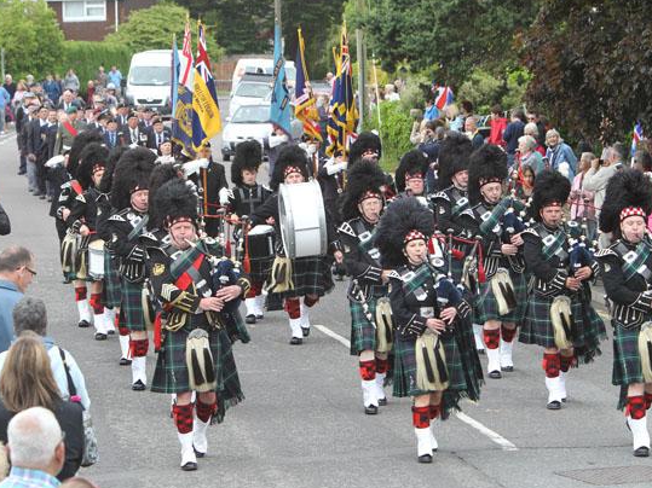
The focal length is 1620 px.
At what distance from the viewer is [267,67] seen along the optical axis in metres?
51.1

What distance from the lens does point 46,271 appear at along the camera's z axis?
2163cm

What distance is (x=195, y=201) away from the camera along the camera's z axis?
11526 millimetres

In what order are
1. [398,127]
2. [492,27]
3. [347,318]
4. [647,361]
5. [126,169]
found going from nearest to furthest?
[647,361] → [126,169] → [347,318] → [492,27] → [398,127]

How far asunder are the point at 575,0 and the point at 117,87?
112 feet

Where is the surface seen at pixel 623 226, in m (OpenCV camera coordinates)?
(2.15, -0.13, 11.75)

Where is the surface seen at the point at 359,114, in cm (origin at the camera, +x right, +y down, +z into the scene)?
(77, -298, 3708)

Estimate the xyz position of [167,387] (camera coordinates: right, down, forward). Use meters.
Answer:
(-1.10, 0.99, 11.19)

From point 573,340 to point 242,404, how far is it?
2.78 metres

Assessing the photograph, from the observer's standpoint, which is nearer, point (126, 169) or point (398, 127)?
point (126, 169)

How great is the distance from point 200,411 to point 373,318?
6.82ft

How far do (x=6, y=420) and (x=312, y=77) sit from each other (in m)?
70.0

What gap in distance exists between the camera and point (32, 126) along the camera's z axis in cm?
3141

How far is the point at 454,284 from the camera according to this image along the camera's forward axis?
11461 mm

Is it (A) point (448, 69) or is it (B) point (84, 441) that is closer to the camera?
(B) point (84, 441)

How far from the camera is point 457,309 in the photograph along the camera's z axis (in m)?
11.4

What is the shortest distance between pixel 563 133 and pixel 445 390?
1487 cm

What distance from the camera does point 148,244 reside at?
40.2 ft

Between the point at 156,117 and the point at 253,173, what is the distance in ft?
36.7

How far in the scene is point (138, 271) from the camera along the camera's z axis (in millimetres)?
14194

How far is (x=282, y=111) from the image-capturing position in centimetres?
2265

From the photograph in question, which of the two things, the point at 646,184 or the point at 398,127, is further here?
the point at 398,127

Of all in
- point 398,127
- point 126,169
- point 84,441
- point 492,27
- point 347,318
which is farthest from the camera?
point 398,127
